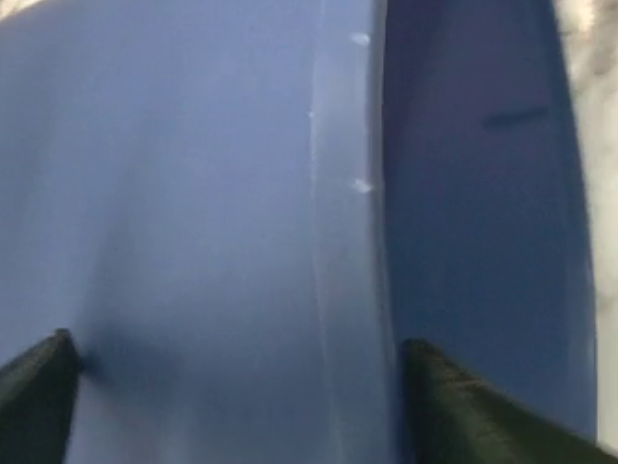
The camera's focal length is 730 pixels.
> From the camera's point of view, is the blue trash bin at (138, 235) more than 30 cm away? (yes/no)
no
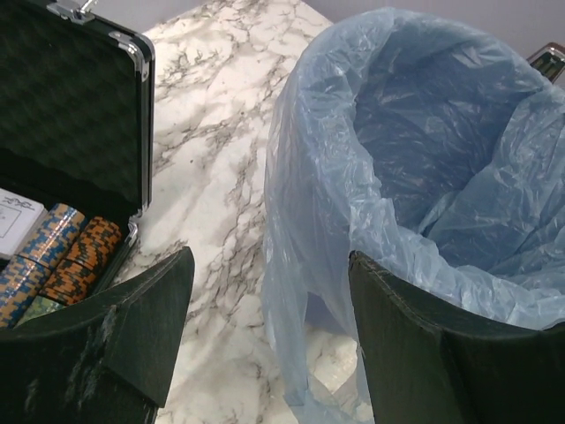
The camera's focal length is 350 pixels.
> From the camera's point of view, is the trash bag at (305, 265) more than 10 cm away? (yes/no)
yes
